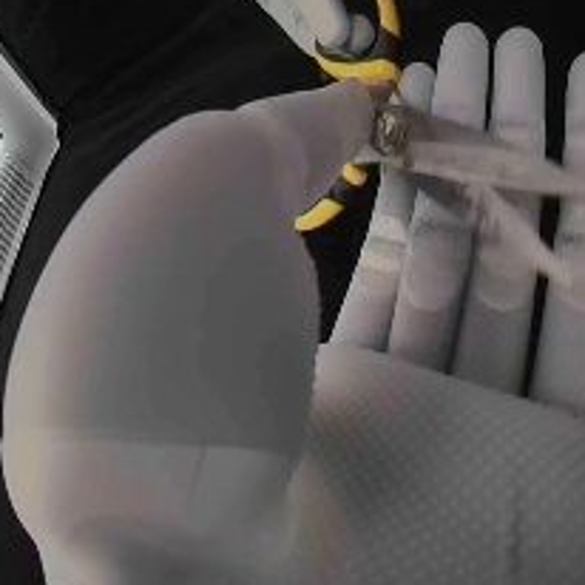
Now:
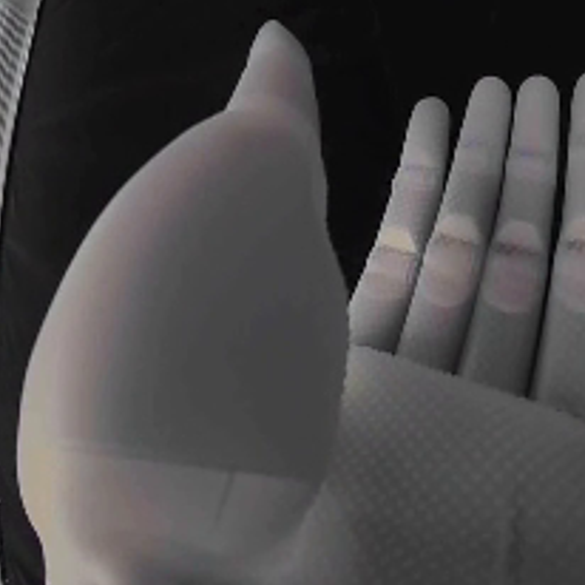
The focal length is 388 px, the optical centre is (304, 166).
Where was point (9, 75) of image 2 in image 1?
[8, 235]
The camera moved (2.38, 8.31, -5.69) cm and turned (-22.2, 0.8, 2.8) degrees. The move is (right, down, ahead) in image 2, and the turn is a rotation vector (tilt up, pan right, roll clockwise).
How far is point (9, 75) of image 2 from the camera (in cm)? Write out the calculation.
Match in image 1: (8, 235)
Lens distortion: too large to triangulate
Depth: about 125.2 cm
